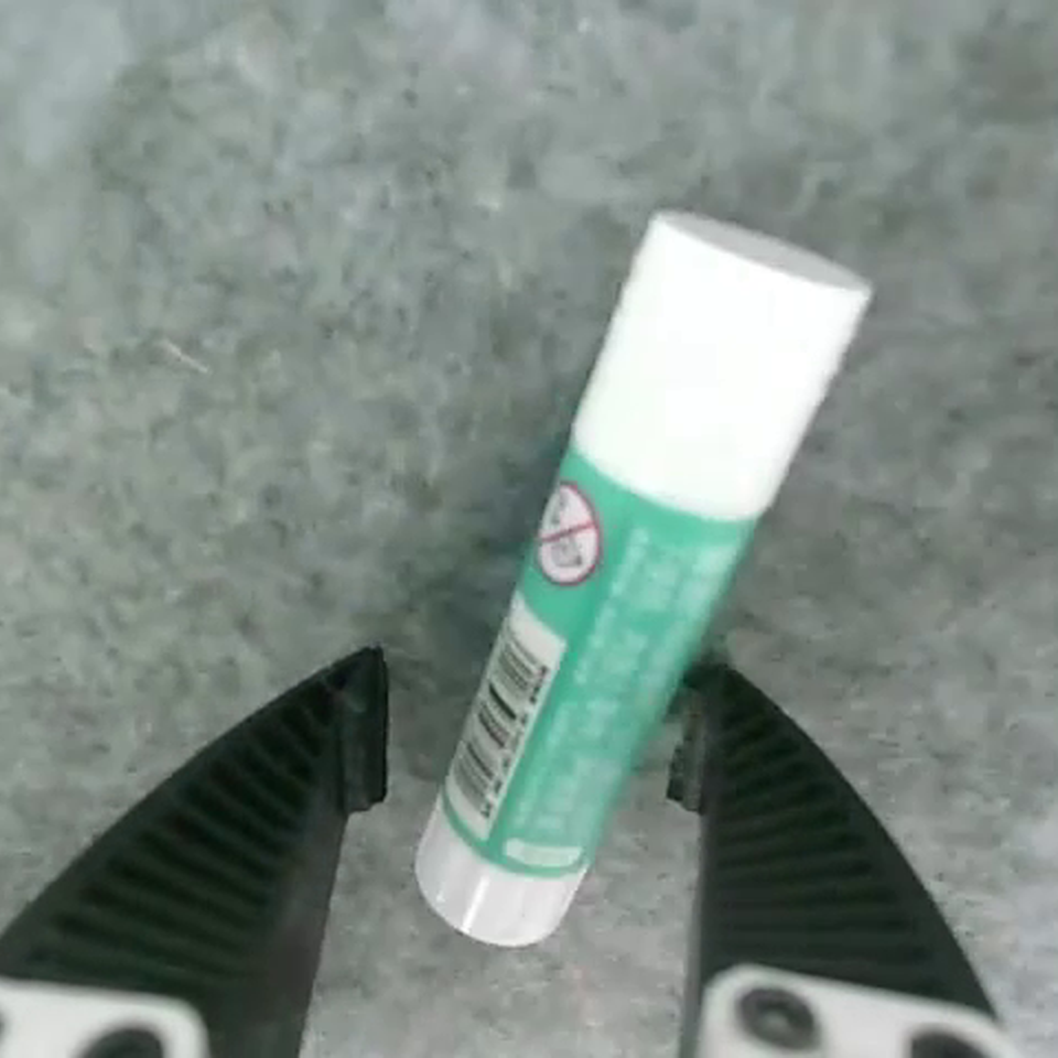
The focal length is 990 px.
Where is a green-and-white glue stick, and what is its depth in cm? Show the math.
Pixel: (653, 552)
Opposite edges: (529, 550), (709, 622)
Apparent size = √((709 − 529)² + (622 − 550)²) = 194 px
True size ≈ 1.9 cm
Depth = focal length × true size / apparent size = 990 × 1.9 / 194 = 9.7 cm
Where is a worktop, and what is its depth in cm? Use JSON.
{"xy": [80, 331], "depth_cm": 10.5}
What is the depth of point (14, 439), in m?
0.111
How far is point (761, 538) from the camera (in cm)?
11.0
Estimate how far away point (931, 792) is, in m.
0.124
